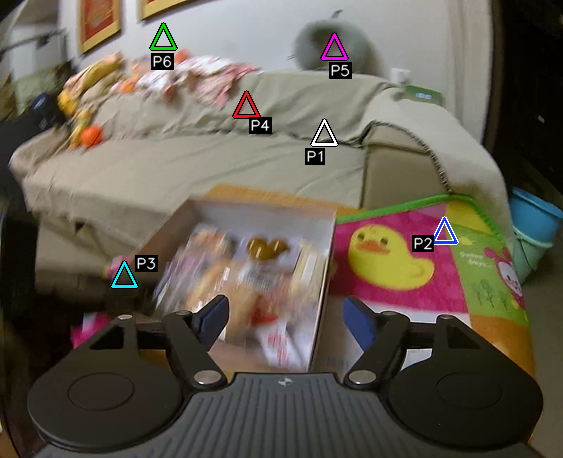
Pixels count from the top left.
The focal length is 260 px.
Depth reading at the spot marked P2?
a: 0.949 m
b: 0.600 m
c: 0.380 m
c
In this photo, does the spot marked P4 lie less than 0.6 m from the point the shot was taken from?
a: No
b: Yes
a
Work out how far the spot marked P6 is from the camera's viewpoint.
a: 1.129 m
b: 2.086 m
a
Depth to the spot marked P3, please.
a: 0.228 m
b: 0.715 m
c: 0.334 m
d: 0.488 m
a
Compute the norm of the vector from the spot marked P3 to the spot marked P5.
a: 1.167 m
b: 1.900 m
a
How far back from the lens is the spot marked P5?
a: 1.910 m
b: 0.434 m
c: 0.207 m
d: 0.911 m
d
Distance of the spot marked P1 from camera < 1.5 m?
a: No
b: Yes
b
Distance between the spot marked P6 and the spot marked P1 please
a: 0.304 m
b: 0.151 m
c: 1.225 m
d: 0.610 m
c
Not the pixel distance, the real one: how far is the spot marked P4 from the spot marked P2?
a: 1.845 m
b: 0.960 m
b
